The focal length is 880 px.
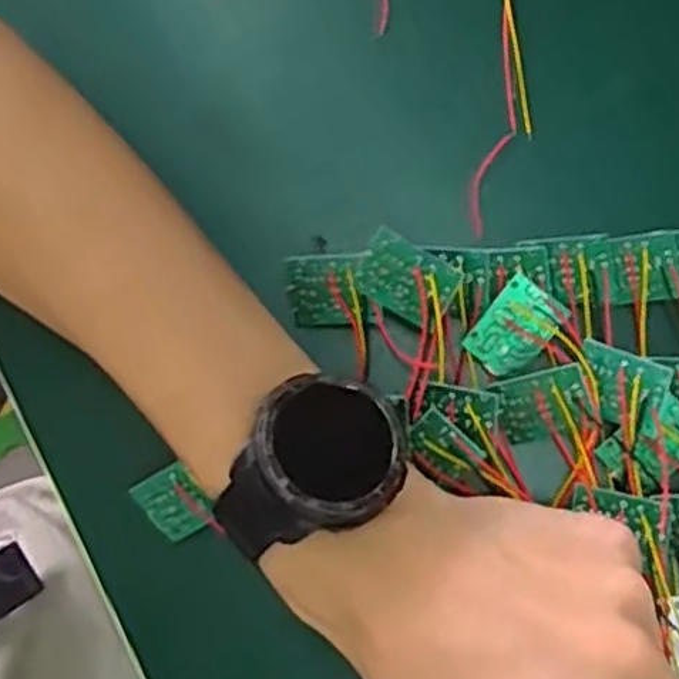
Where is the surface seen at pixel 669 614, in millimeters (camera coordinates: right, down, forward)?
(119, 98, 312)

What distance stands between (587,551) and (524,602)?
0.087ft

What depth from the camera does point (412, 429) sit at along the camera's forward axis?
1.046 ft

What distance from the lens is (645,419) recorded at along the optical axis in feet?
1.006

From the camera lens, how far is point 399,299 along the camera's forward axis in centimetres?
32.3

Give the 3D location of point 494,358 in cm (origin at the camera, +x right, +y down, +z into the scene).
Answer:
(5.9, 0.7, 32.8)

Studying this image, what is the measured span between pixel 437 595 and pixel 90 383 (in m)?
0.170

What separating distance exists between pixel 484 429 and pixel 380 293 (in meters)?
0.062

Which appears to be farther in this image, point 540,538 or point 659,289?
point 659,289

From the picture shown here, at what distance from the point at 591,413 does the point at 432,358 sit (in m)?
0.061

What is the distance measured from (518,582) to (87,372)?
0.626 feet

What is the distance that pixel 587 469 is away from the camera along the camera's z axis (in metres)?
0.321

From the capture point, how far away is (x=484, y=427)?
31.6 centimetres

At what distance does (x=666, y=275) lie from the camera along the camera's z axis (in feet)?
1.044

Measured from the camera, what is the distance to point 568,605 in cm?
25.9

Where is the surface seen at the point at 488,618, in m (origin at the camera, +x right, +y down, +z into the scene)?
(0.045, 0.081, 0.263)

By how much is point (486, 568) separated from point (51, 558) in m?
0.226

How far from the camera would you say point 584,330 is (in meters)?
0.322

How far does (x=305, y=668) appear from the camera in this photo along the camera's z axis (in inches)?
13.19
